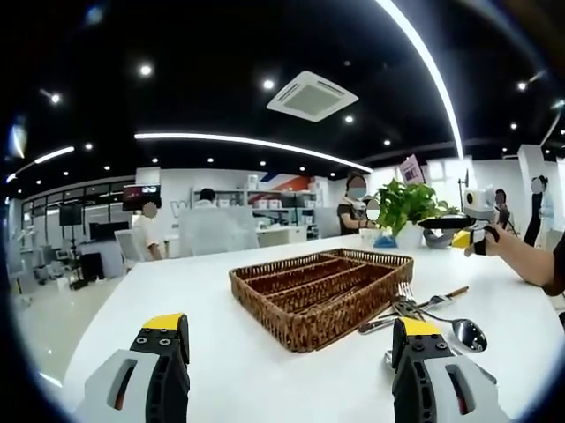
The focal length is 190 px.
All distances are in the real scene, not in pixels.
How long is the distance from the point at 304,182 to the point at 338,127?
2359mm

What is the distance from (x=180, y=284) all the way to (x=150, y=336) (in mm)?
425

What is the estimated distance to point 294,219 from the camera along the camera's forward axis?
4.043 m

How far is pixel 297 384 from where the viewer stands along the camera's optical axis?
5.00 inches

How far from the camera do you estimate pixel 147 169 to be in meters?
3.265

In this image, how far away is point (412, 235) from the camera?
0.689 metres

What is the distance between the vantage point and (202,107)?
206.9cm

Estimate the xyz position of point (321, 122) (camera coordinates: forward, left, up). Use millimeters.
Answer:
(2870, -518, 1845)

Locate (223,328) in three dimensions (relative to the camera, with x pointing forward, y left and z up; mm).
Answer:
(230, 100, -146)

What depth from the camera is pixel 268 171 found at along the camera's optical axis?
4.825 metres

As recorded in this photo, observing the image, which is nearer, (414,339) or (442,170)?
(414,339)

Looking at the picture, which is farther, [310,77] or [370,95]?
[370,95]

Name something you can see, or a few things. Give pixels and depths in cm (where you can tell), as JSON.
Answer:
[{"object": "spoon", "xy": [465, 333]}, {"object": "fork", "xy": [408, 295], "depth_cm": 27.4}, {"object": "white table", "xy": [265, 371], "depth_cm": 14.8}, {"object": "brown wicker tray", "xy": [322, 295], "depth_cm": 30.3}, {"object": "potted plant", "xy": [404, 209], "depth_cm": 66.9}]

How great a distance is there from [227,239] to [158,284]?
2.046ft

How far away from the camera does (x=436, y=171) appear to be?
3.414 metres

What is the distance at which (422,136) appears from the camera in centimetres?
289.9

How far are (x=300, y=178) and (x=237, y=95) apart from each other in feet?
11.135

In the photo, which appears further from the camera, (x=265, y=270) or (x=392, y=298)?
(x=265, y=270)
